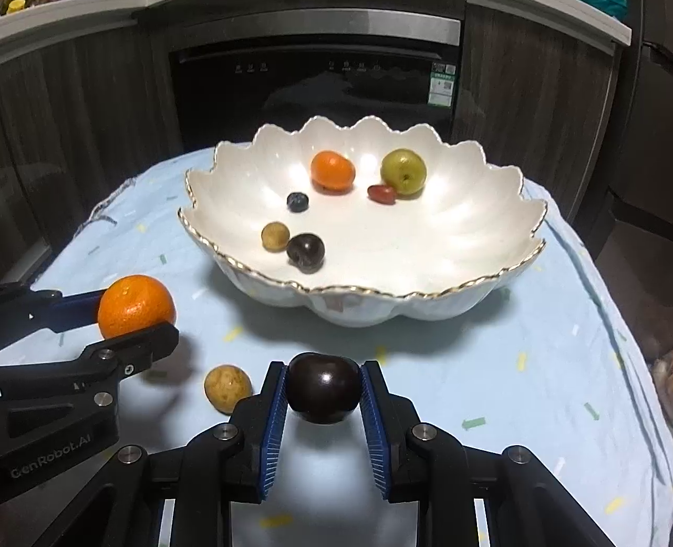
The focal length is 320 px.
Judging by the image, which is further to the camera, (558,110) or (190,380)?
(558,110)

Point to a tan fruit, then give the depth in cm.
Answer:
[228,389], 15.2 cm

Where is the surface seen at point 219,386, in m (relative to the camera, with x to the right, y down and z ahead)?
(-0.060, 0.058, 0.152)

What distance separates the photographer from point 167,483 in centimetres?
5.8

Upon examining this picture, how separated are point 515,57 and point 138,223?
0.640 meters

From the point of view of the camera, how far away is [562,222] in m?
0.316

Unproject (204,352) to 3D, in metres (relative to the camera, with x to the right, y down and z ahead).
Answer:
(-0.084, 0.050, 0.190)

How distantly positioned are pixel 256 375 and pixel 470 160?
0.281 meters

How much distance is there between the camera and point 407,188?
31.0 cm

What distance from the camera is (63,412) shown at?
0.214 ft

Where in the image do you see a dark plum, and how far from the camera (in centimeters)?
[324, 388], 10.7 centimeters

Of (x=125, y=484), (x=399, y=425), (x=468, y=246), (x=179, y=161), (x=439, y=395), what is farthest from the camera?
(x=179, y=161)

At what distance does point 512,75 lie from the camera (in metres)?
0.441

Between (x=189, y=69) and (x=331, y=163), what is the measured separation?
0.500m

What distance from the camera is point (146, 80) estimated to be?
0.527m

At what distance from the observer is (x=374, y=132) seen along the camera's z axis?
34.6cm

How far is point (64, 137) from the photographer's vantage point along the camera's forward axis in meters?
0.366

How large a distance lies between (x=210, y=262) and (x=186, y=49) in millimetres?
566

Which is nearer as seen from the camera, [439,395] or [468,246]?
[439,395]
